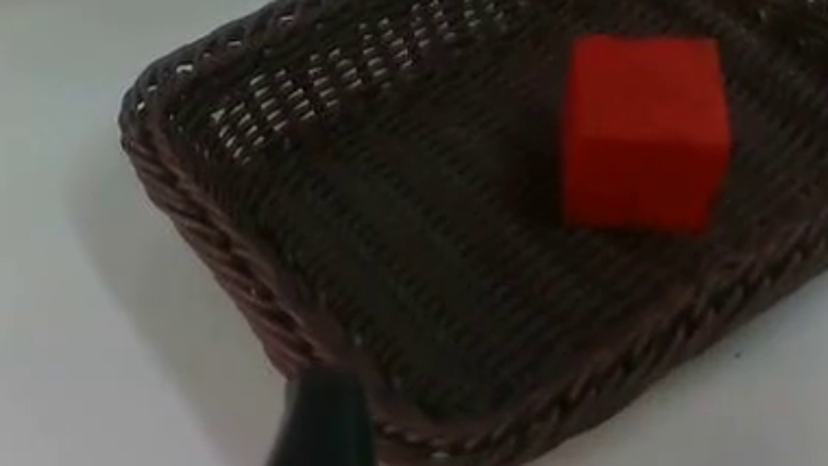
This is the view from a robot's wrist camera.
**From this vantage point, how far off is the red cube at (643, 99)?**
Close to 455 mm.

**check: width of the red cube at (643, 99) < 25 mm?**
No.

